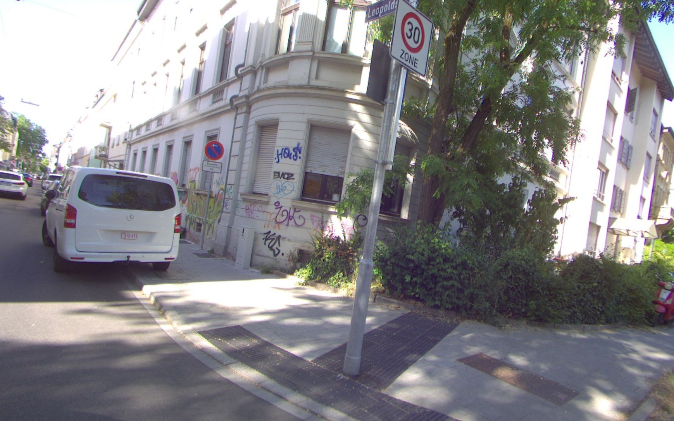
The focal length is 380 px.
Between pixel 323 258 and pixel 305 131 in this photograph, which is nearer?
pixel 323 258

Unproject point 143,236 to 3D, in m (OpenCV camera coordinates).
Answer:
(-3.44, 0.45, 6.93)

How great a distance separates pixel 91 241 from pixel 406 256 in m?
5.46

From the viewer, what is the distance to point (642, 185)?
23791 millimetres

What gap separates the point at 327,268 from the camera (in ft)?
26.2

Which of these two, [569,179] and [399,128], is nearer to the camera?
[399,128]

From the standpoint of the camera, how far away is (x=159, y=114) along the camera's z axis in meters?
20.3

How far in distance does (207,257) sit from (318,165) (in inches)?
160

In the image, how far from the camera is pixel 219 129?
41.1 ft

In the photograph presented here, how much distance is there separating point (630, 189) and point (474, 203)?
2316 centimetres

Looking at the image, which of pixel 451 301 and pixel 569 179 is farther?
pixel 569 179

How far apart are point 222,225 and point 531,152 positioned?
8187 millimetres

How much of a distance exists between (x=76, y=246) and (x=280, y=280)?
3.74 m

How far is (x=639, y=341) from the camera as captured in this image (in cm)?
723

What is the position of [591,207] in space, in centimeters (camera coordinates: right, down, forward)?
(1166, -13, 1712)

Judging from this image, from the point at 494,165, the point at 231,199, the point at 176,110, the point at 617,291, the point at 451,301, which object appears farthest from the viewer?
the point at 176,110

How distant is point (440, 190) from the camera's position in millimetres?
8837

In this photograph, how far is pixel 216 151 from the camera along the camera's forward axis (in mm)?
11759

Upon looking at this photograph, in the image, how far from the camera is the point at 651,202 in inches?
1144

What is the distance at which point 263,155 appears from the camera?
10.3m

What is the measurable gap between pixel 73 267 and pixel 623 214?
2836cm

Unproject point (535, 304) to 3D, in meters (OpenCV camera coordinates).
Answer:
(3.70, 1.69, 6.93)

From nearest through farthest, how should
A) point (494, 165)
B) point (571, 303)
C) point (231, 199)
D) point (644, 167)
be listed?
point (571, 303) < point (494, 165) < point (231, 199) < point (644, 167)
